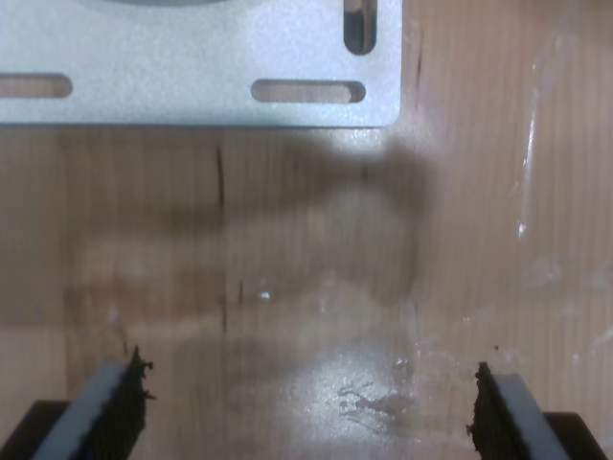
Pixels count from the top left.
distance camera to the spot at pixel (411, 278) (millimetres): 170
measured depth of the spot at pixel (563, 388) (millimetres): 187
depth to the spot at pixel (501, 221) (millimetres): 171
